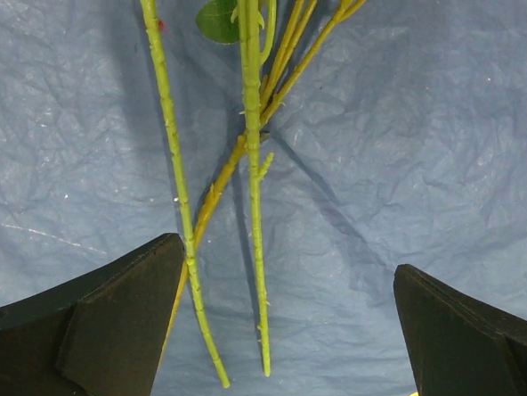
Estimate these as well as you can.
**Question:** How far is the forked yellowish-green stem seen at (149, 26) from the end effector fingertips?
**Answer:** It measures 11.1cm.

